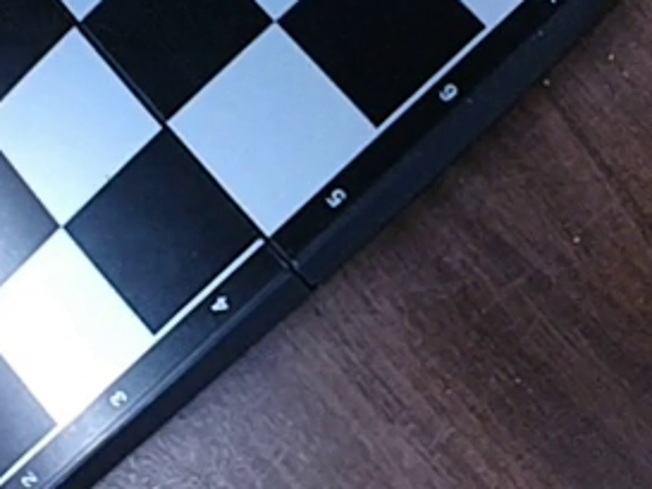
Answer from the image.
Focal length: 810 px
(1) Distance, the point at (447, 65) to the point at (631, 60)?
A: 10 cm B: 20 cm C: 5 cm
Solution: C
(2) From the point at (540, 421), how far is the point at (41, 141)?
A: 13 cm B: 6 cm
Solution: A
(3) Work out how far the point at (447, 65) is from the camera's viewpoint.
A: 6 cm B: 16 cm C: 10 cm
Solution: B
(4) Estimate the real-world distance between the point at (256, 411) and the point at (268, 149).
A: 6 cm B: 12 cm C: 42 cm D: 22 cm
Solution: A
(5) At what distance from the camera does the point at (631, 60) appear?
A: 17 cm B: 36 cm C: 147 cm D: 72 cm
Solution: A
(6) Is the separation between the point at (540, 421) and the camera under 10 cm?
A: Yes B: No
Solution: B
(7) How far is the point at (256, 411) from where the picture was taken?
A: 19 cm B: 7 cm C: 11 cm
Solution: A
